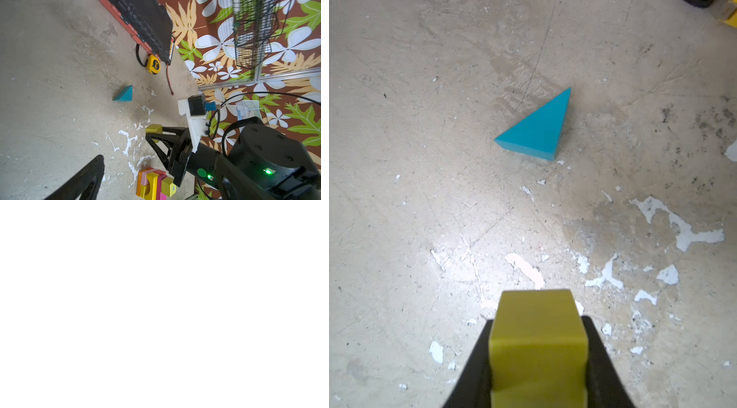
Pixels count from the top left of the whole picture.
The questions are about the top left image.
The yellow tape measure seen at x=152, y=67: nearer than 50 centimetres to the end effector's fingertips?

yes

